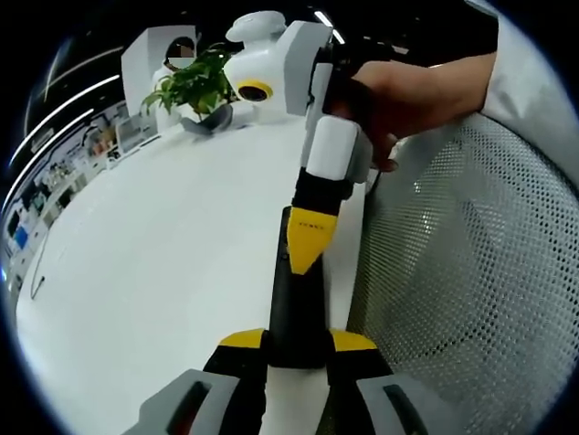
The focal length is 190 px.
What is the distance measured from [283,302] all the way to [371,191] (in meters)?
0.174

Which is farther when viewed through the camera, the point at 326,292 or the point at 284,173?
the point at 284,173

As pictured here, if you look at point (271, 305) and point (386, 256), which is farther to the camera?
point (386, 256)

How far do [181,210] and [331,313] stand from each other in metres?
0.235

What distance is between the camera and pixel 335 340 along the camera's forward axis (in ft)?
0.272

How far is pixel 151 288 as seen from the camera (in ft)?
0.499

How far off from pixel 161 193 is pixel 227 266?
0.234 metres

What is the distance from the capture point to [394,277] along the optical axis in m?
0.134

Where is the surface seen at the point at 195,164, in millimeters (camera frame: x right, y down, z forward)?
(-198, -113, 365)

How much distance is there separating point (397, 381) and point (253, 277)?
0.452 ft

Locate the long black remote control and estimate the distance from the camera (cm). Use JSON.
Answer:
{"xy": [297, 309], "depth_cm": 12.0}

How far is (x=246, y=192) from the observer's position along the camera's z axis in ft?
0.863

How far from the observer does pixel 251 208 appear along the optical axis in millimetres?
233

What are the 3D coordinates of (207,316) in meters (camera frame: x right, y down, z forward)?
(-0.068, 0.079, 0.133)

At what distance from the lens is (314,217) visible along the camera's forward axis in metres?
0.100

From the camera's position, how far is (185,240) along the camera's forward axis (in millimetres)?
200

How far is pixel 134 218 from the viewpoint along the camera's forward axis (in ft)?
0.808

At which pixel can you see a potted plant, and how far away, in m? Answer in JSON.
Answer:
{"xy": [198, 90], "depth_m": 0.474}

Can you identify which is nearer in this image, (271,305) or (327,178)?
(327,178)
